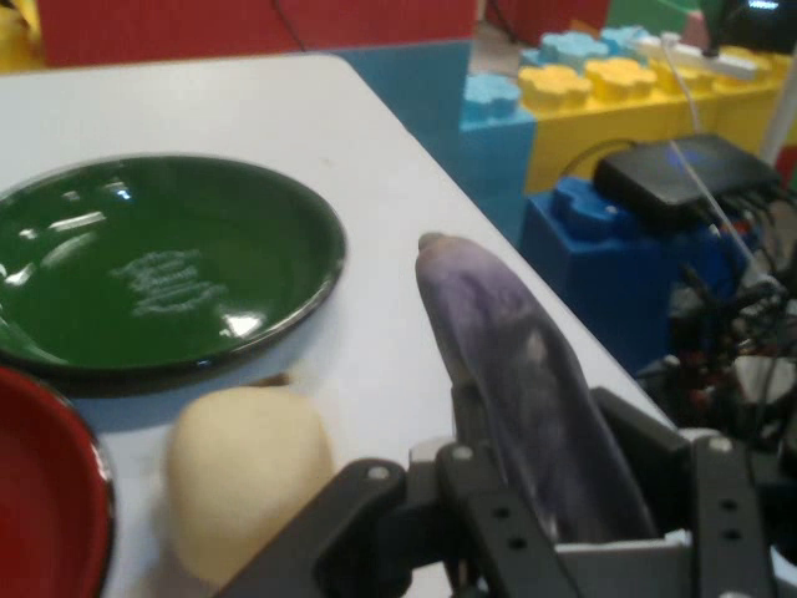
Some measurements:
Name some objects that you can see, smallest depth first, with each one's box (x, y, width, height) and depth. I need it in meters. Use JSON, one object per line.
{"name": "beige round toy food", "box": [167, 387, 165, 199], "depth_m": 0.279}
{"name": "red plate", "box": [0, 368, 113, 230], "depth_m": 0.318}
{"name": "green plate", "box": [0, 156, 345, 223], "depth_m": 0.466}
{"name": "yellow toy block", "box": [0, 6, 42, 68], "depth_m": 0.977}
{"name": "blue toy block", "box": [519, 178, 223, 196], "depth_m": 1.027}
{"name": "blue toy block", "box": [331, 41, 141, 110], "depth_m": 1.173}
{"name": "blue toy block", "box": [432, 74, 103, 173], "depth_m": 1.311}
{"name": "yellow toy block", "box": [518, 59, 161, 134], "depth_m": 1.403}
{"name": "yellow toy block", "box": [650, 60, 69, 77], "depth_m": 1.493}
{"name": "white power strip", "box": [630, 36, 127, 45], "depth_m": 1.519}
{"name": "blue toy block", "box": [537, 31, 72, 43], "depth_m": 1.535}
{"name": "yellow toy block", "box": [714, 47, 74, 106], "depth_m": 1.537}
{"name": "blue toy block", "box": [600, 26, 50, 39], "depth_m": 1.592}
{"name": "blue toy block", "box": [519, 49, 25, 18], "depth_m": 1.597}

